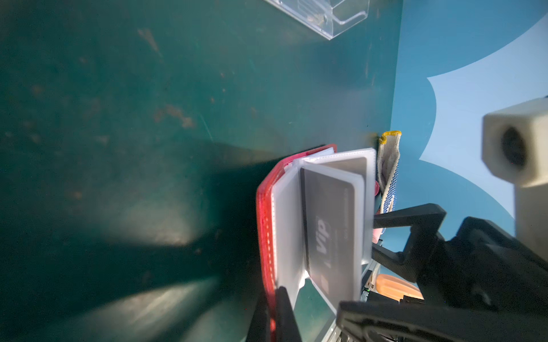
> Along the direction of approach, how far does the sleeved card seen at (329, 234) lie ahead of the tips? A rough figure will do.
That'd be 24 mm.
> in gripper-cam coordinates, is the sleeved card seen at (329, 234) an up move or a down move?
In the picture, up.
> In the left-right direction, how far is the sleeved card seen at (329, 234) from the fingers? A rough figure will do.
About 34 mm to the right.
